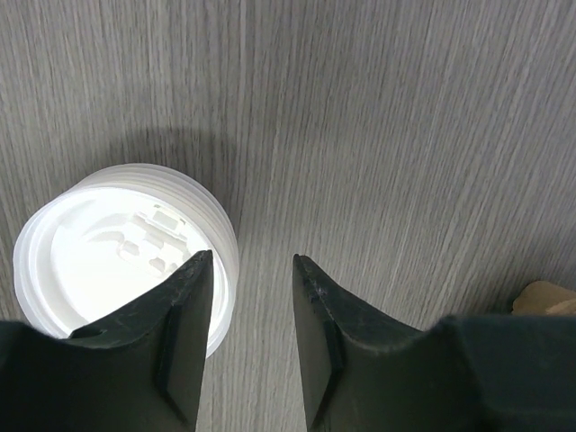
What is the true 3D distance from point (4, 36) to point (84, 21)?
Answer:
36 mm
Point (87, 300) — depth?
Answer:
163 mm
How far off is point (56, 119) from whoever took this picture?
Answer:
173 mm
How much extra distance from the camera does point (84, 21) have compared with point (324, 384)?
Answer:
79 mm
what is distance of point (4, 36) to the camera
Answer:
158 mm
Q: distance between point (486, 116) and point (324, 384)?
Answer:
173 mm
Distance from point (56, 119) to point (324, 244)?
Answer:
149 mm
